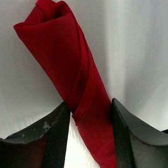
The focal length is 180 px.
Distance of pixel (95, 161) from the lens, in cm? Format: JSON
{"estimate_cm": 21.2}
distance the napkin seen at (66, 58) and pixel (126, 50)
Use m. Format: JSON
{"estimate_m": 0.067}
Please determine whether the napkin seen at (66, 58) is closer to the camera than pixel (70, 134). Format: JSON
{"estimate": true}
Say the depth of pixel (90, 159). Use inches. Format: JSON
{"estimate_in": 8.1}
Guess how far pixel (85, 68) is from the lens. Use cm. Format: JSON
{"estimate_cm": 13.0}
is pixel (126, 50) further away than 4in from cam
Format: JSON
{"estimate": true}
